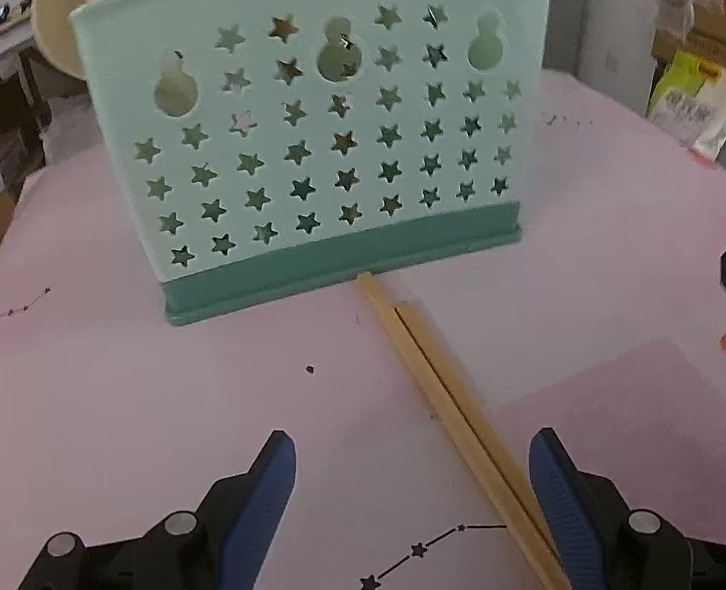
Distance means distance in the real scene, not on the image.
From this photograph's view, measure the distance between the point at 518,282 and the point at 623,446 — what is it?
9.4 centimetres

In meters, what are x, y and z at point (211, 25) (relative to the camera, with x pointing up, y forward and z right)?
(0.090, 0.120, -0.053)

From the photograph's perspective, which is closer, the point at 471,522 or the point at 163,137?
the point at 471,522

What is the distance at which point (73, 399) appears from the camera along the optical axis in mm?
163

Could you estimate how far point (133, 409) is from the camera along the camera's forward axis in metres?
0.16

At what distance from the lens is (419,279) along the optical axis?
0.20 metres

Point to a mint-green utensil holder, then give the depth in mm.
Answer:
(319,145), 164 mm

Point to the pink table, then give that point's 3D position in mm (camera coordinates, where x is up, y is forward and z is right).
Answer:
(125,416), at (-47, 156, -99)

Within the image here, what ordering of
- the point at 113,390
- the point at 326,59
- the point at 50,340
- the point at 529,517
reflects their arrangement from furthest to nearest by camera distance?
the point at 50,340, the point at 113,390, the point at 326,59, the point at 529,517

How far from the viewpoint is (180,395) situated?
0.16 metres

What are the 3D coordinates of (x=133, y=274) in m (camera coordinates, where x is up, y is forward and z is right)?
(0.013, 0.226, -0.131)

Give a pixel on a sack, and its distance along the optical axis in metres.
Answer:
(697,102), 0.886 metres

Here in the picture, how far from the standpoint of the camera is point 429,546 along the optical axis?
11.3 centimetres

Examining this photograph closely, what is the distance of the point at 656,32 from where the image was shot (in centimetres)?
99.9

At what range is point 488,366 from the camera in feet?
0.53

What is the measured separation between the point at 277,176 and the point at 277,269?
44mm

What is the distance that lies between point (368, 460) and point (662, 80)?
1.42m

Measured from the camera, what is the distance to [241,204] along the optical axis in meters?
0.17

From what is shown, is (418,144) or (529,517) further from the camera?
(418,144)

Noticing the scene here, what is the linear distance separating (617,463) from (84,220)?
0.36 m
